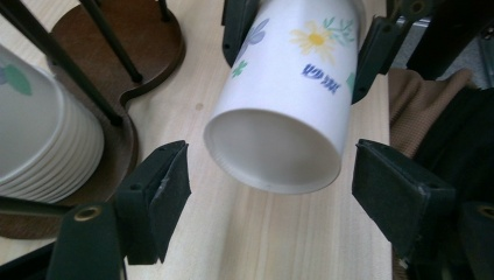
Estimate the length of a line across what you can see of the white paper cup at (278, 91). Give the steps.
True size ≈ 4.6 cm
Edge pixels: (226, 84), (350, 102)
Apparent size = sqrt((350 - 226)^2 + (102 - 84)^2) = 125 px
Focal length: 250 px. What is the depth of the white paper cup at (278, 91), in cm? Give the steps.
Distance from the camera = focal length * true size / apparent size = 250 * 4.6 / 125 = 9.2 cm
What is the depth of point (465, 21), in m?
0.340
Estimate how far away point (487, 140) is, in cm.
22.1
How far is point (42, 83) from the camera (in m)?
0.121
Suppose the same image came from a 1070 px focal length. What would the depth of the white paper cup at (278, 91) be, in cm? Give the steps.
Distance from the camera = focal length * true size / apparent size = 1070 * 4.6 / 125 = 39.4 cm
